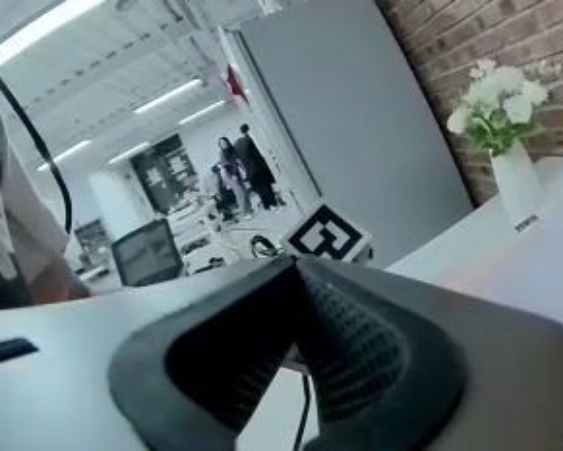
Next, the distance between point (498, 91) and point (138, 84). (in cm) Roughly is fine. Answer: ~391 cm
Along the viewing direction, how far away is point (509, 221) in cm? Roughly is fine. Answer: Somewhere near 53 cm.
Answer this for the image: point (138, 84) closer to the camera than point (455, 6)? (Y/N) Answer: N
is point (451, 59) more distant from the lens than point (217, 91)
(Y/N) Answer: N
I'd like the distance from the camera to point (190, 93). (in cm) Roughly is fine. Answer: About 333 cm from the camera.
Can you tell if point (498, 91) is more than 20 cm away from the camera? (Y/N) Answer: Y
